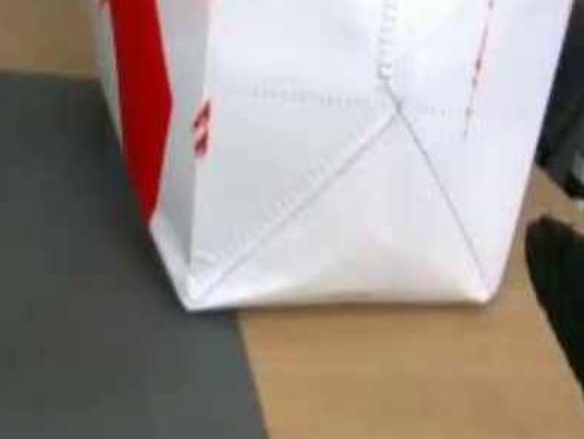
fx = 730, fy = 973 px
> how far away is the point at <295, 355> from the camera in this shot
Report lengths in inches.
16.2 in.
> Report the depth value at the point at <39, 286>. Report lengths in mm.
403 mm.
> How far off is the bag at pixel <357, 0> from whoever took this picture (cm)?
38.4 cm.
